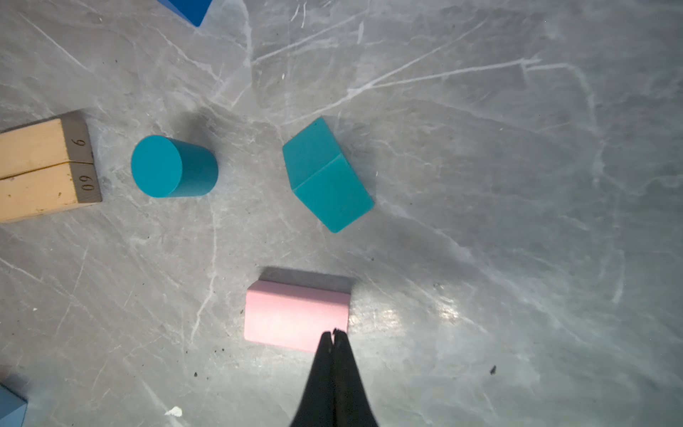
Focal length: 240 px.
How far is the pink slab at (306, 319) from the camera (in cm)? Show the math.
Physical span ≈ 5.9 cm
Edge pixels: (245, 310), (347, 325)
Span in the image = √((347 - 245)² + (325 - 310)²) = 103 px
Depth = focal length × physical span / span in the image = 240 × 5.9 / 103 = 13.7 cm
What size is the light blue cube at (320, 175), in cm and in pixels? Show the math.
Physical span ≈ 5.7 cm
Edge pixels: (296, 135), (349, 223)
Span in the image = √((349 - 296)² + (223 - 135)²) = 103 px
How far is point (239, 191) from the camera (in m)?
0.150
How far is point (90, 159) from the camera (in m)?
0.160
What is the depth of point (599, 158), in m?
0.123
